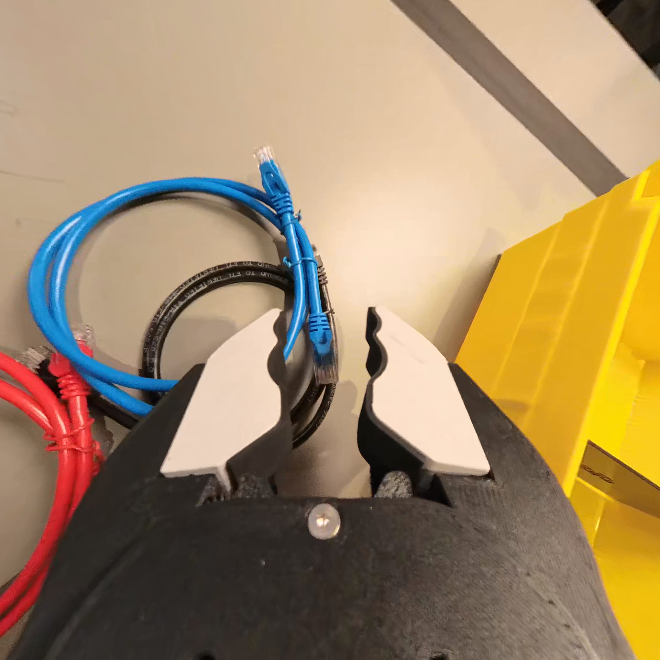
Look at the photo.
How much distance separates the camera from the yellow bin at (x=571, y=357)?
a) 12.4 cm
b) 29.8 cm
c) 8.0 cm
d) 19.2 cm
a
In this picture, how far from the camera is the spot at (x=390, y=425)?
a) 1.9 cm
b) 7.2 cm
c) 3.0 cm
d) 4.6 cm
b
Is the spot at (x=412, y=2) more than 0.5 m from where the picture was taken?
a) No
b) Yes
a
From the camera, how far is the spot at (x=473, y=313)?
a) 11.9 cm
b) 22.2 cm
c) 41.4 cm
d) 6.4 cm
b
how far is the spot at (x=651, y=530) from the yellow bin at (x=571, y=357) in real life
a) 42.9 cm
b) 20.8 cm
b
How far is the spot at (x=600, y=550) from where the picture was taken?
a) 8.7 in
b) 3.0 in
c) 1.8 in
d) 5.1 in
a
